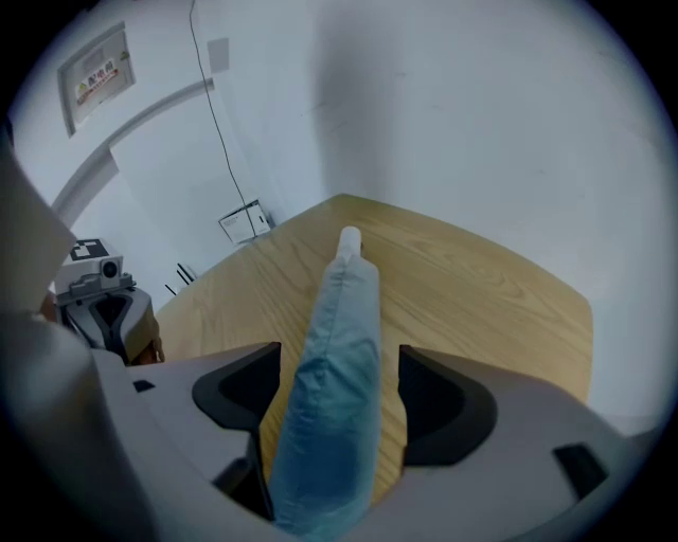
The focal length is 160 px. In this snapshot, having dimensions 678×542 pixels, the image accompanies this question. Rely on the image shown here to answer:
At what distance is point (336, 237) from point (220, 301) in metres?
0.239

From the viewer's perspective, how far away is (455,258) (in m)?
0.197

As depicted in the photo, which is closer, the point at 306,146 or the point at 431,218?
the point at 431,218

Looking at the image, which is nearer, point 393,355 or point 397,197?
point 393,355

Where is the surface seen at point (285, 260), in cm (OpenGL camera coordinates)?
(-9.6, 1.5, -27.8)

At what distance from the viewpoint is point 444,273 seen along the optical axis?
0.608 feet

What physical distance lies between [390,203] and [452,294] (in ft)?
0.832

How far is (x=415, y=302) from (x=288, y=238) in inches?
10.77

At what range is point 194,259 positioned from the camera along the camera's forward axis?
0.858m

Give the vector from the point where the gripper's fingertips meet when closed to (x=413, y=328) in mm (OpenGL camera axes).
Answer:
(83, -8, -43)

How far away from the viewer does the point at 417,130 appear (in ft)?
0.641

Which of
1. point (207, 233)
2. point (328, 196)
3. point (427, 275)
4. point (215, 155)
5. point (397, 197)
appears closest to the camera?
point (427, 275)

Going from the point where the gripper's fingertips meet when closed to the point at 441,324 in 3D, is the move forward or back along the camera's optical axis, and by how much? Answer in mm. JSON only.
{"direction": "forward", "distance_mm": 37}

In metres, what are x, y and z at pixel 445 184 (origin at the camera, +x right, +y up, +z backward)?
(0.178, 0.141, -0.221)

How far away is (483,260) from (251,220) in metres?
1.100

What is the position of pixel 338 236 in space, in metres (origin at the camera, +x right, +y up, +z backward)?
(-0.002, 0.061, -0.294)

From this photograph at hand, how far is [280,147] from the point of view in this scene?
512 mm

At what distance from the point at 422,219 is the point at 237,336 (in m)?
0.360

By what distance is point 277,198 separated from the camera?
31.41 inches

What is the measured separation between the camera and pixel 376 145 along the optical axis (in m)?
0.270

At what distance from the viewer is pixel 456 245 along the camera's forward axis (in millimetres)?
214

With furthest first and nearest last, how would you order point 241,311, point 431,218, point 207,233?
point 207,233
point 431,218
point 241,311

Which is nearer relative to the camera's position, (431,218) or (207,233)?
(431,218)

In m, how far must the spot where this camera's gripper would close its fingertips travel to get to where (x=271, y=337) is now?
0.106

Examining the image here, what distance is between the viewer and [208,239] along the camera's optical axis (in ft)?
2.779

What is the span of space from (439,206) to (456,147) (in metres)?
0.107

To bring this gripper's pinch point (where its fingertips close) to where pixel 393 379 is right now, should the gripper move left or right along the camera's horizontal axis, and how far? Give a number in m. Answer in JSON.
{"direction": "right", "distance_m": 0.055}
